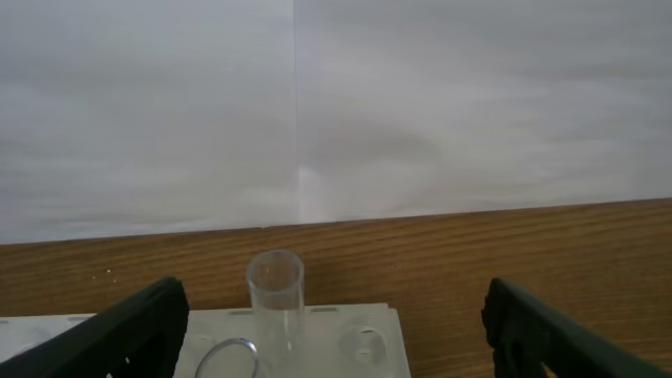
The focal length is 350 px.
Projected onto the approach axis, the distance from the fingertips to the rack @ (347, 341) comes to 18 mm.
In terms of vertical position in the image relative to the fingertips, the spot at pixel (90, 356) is further down.
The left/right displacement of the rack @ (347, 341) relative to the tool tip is 4 mm to the right.
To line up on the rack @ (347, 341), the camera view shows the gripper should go down.
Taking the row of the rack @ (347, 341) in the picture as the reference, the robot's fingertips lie above it.
